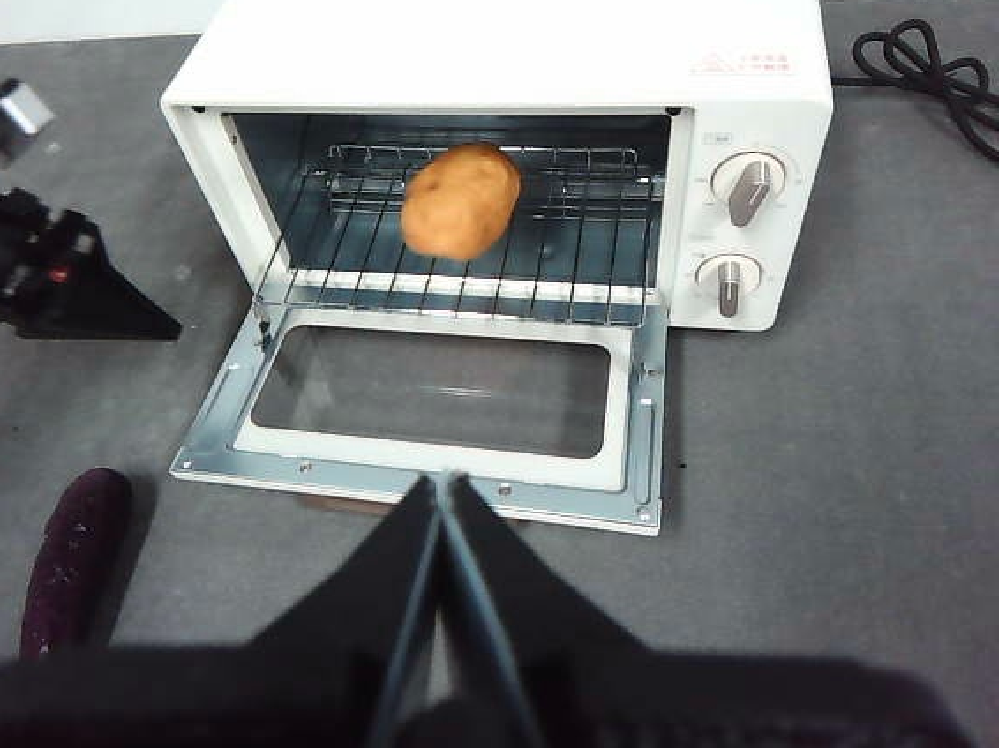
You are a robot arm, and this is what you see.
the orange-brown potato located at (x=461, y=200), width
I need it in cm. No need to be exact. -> 7 cm.
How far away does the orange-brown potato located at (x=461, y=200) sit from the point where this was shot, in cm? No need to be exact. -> 48 cm.
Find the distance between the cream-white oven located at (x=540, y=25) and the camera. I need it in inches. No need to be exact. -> 18 in.
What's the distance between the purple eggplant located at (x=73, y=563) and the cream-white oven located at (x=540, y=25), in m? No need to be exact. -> 0.41 m.
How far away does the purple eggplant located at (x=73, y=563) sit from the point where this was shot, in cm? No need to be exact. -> 46 cm.
